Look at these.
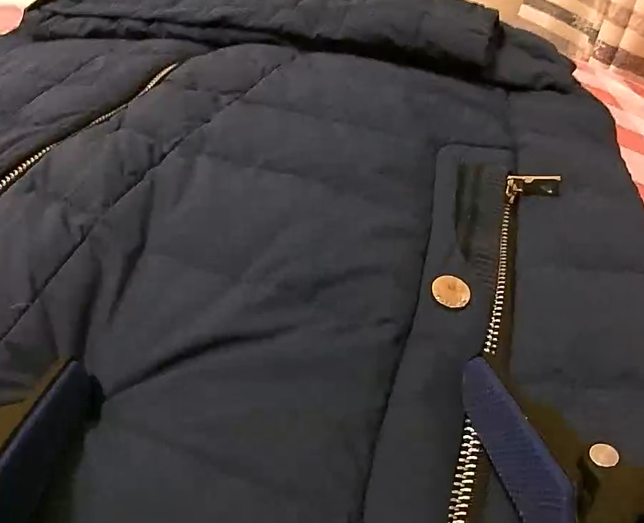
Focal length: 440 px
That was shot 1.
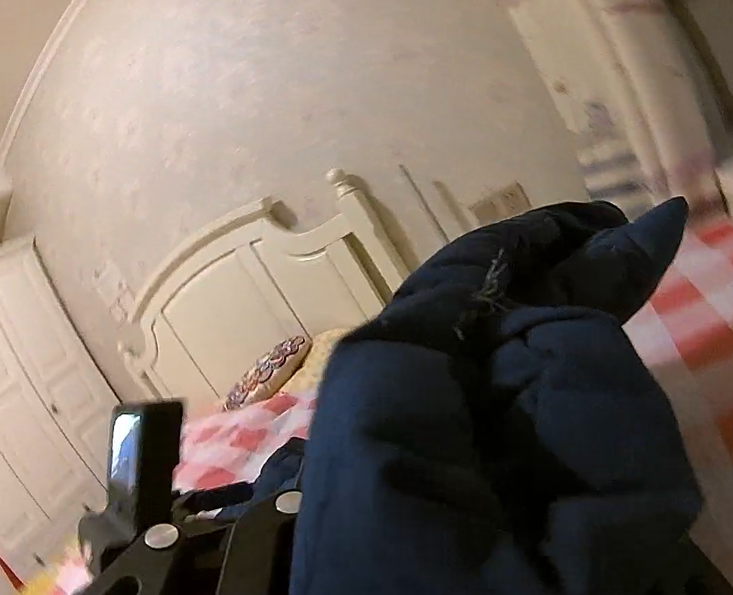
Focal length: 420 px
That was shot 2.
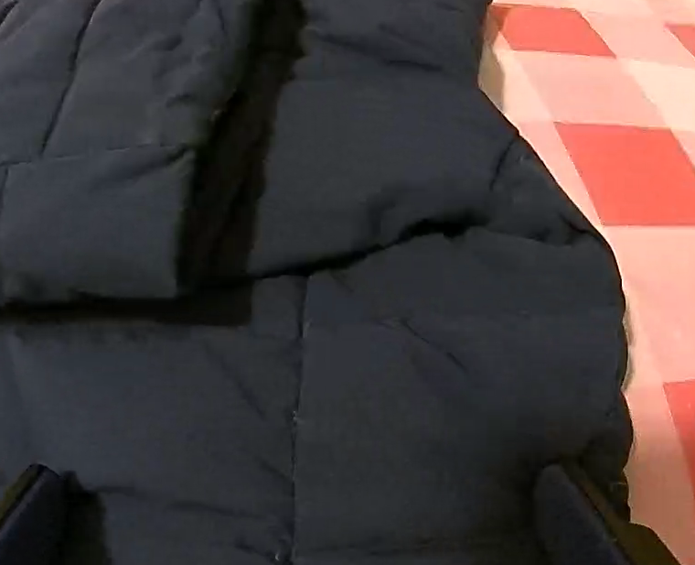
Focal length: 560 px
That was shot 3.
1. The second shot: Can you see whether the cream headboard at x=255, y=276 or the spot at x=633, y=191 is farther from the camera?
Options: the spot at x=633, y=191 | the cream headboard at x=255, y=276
the cream headboard at x=255, y=276
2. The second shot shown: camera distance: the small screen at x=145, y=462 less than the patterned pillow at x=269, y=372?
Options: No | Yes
Yes
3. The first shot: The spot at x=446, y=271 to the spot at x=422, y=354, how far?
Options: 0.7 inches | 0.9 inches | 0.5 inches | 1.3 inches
1.3 inches
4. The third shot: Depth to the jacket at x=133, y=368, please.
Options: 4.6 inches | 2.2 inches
4.6 inches
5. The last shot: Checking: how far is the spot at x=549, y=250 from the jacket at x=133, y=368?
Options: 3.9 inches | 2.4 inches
3.9 inches
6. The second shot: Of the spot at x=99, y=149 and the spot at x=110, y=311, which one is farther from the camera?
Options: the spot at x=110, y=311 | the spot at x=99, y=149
the spot at x=110, y=311
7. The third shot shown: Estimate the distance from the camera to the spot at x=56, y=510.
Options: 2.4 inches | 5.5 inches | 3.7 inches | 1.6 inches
3.7 inches
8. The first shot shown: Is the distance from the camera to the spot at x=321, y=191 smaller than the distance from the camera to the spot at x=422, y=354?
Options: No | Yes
No
